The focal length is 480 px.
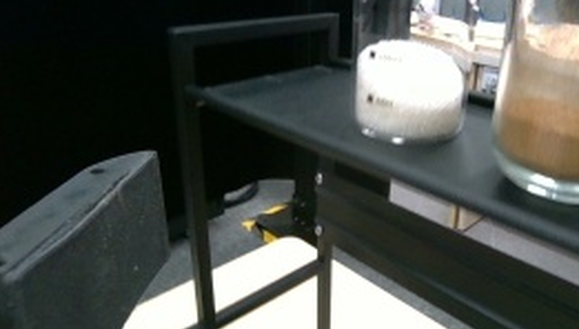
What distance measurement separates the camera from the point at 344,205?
37.6 centimetres

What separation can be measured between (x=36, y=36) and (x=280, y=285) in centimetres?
89.3

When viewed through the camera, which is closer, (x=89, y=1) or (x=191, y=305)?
(x=191, y=305)

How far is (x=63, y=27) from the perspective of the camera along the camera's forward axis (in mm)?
1071

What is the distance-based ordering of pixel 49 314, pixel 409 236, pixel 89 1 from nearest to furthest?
pixel 49 314 → pixel 409 236 → pixel 89 1

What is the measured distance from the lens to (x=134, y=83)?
3.938 feet

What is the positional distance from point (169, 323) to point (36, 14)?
0.77 meters

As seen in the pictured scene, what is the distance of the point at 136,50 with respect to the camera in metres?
1.18

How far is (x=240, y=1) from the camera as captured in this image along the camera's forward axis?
4.317 ft

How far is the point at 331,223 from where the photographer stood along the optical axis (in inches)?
15.57

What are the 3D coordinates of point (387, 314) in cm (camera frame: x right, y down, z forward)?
(11.6, 17.6, 56.9)

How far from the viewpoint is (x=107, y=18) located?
1120mm

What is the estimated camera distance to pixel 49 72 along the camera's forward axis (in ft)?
3.55

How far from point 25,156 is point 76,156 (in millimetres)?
101

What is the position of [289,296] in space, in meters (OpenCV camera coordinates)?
(0.002, 0.160, 0.602)

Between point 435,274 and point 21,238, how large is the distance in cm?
29.7

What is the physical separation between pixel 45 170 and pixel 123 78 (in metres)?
0.26

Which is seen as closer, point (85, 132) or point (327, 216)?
point (327, 216)

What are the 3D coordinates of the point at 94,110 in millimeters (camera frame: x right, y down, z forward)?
(-442, -127, 1165)

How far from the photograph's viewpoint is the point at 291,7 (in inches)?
54.15

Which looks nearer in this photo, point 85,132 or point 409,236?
point 409,236

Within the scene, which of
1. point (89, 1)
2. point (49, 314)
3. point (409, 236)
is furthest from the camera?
point (89, 1)

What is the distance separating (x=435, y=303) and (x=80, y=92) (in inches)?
39.99
